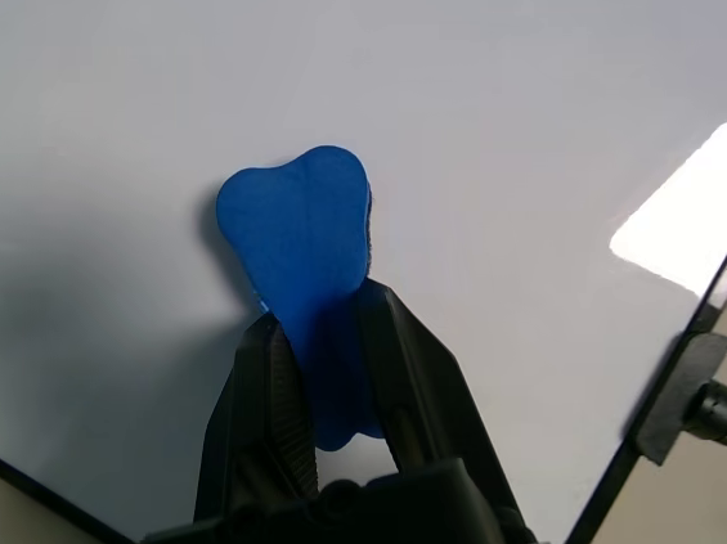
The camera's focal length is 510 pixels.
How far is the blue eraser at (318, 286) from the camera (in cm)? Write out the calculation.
Real size ≈ 7.3 cm
Edges: (281, 165), (364, 434)
Apparent size = √((364 − 281)² + (434 − 165)²) = 282 px
Distance = focal length × real size ÷ apparent size = 510 × 7.3 ÷ 282 = 13.2 cm
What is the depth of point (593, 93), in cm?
15.1
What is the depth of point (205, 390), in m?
0.160
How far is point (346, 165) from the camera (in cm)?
13.1
